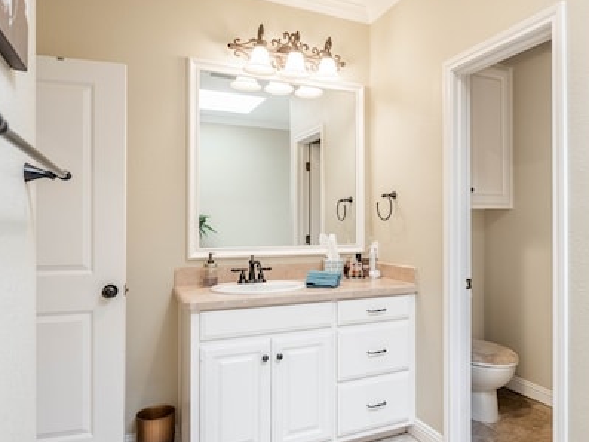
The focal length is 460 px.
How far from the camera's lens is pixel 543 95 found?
2873 mm

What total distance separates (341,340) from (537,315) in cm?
153

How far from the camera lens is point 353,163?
3.00 meters

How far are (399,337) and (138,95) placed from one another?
194cm

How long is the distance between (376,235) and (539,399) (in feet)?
5.25

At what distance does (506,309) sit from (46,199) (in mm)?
2915

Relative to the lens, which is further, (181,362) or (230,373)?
(181,362)

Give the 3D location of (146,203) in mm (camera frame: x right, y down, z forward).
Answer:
(-779, -90, 2628)

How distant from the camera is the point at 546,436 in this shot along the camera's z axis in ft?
7.83

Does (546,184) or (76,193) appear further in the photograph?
(546,184)

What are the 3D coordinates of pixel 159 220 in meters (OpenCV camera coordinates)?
(-0.72, 0.00, 2.65)

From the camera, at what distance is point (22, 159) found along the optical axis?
1133 mm

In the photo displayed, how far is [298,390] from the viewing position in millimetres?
2270

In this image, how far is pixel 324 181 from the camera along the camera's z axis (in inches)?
116

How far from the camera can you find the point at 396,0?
2.72m

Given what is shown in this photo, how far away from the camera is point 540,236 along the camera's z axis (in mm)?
2891

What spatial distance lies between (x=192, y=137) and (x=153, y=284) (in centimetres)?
84

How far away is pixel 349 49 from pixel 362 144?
636 mm

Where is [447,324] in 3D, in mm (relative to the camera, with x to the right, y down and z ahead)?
(774, 521, 2201)

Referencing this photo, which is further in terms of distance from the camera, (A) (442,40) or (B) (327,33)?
(B) (327,33)

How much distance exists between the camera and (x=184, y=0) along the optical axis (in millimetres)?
2708
